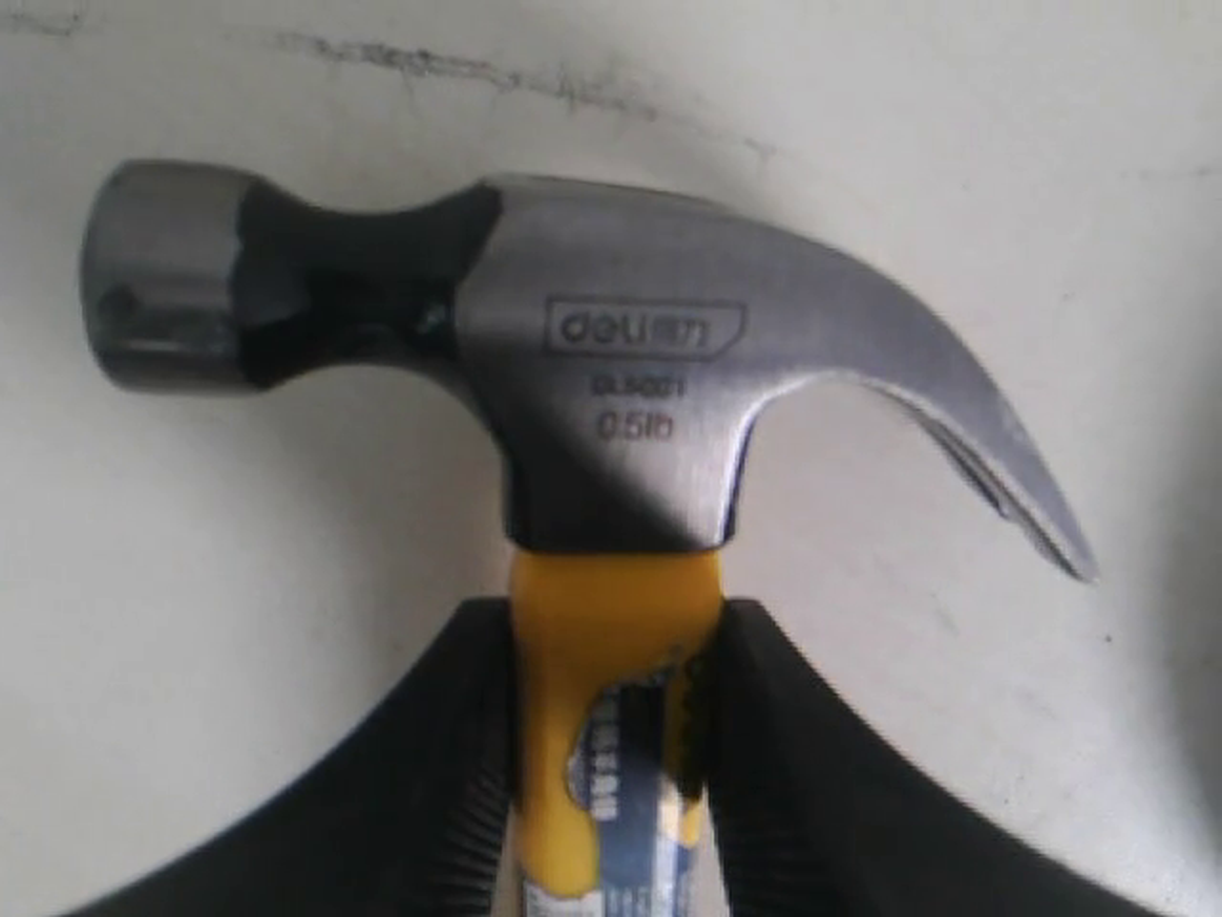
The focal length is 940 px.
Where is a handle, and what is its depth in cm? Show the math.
Position in the image: (613, 631)
Edge pixels: (520, 734), (701, 734)
Size in the image = 701 − 520 = 181 px
Actual size ≈ 2.0 cm
Distance from the camera = focal length × actual size / size in the image = 940 × 2.0 / 181 = 10.4 cm
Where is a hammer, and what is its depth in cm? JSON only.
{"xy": [617, 329], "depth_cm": 8.6}
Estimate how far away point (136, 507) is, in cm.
13.5
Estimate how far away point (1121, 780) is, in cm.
14.5
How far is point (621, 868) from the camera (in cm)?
10.9
